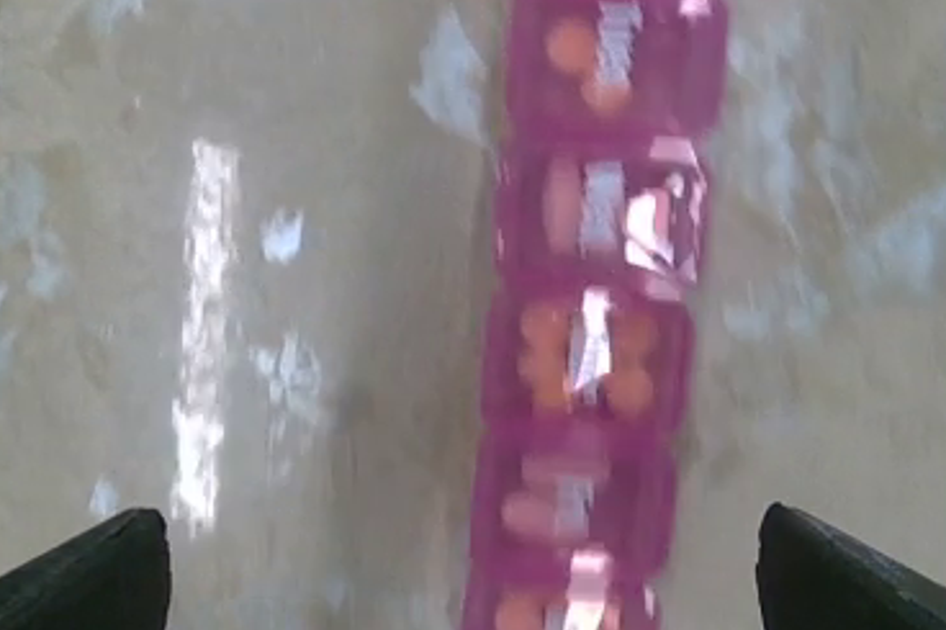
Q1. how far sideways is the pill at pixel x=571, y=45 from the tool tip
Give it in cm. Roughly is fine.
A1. right by 2

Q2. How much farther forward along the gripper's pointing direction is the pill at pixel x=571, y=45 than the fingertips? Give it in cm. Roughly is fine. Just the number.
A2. 9

